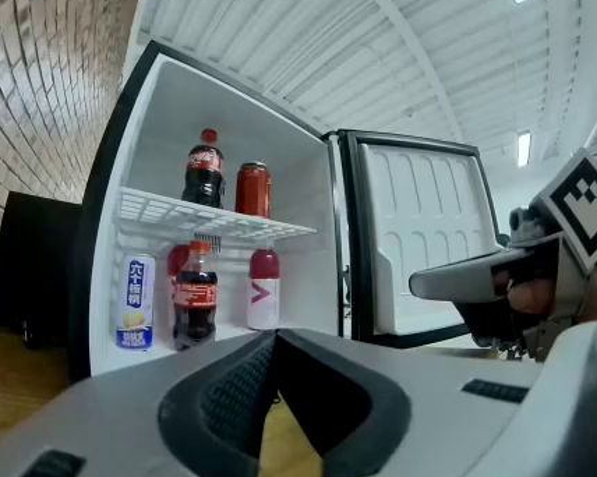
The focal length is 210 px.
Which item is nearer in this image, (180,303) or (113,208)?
(113,208)

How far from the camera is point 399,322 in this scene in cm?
33.7

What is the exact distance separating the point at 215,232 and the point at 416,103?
9.215 ft

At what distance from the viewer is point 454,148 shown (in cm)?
45.2

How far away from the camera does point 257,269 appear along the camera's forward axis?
0.414m

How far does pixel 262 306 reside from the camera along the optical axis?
398 mm

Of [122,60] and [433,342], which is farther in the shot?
[122,60]

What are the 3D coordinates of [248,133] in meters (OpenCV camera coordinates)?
(-0.096, -0.212, 0.383)

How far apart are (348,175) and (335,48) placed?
1.868 meters

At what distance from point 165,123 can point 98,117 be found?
1.403m

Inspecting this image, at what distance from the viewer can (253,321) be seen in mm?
395

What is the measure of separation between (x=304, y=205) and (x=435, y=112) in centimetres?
288.1

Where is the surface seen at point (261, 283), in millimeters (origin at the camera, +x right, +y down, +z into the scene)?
(-71, 89, 403)

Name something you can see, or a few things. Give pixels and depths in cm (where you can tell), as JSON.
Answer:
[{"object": "drinks", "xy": [194, 293], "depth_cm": 25.4}, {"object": "dark box", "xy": [36, 272]}]

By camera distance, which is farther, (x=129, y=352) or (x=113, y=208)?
(x=129, y=352)

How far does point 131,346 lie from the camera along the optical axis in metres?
0.211

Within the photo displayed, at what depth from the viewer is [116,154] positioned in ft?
0.513

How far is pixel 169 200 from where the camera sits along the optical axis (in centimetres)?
23.4
